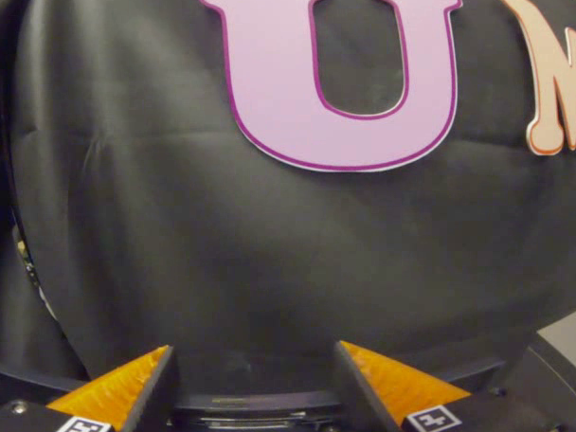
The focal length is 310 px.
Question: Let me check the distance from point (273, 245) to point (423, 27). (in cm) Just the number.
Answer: 36.6

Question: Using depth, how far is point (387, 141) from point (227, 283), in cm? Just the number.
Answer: 28.1

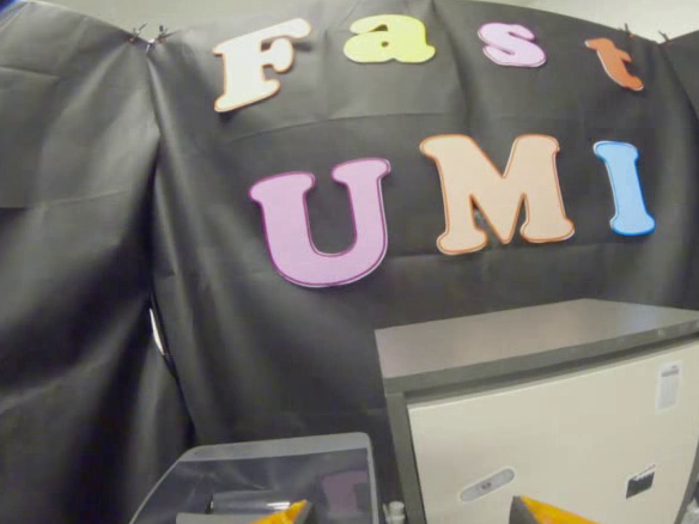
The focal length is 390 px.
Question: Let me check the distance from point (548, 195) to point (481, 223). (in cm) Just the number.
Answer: 15.9

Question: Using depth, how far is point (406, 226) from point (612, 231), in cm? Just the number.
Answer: 43.5

